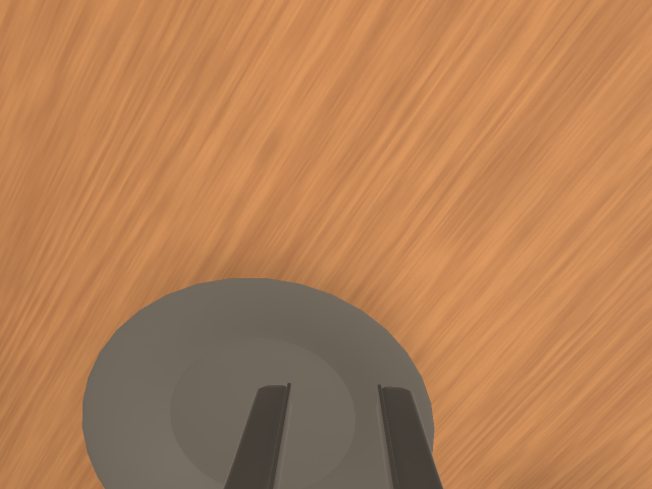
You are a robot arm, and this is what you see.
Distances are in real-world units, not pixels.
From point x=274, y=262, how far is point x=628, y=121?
Best guess: 6.4 inches.

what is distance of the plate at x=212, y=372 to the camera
Looks like 8.3 inches.

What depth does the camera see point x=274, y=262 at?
Somewhere near 7.8 inches.

